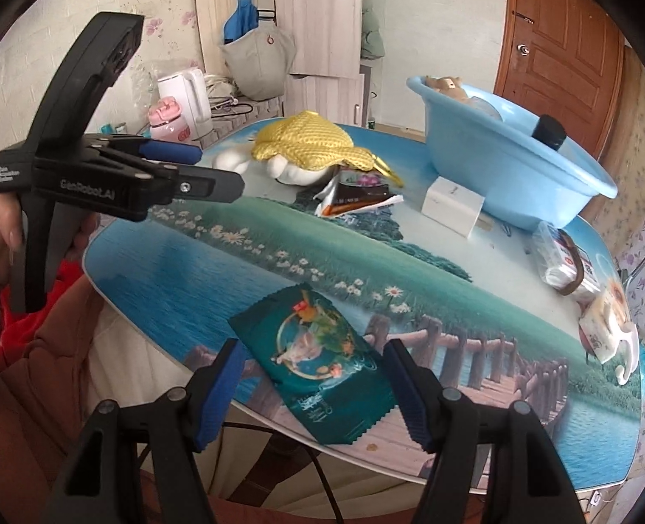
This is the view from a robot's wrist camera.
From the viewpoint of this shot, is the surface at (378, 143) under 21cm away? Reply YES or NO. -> NO
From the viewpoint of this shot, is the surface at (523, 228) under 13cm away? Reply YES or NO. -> NO
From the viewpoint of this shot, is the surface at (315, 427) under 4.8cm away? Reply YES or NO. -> NO
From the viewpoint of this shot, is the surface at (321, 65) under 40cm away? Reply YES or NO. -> NO
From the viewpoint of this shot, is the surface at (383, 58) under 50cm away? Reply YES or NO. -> NO
